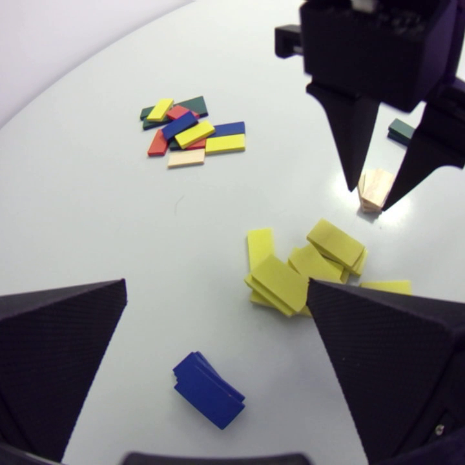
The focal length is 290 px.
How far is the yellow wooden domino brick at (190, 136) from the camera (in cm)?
32.9
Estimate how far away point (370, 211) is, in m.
0.228
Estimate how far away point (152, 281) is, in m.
0.240
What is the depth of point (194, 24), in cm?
56.9
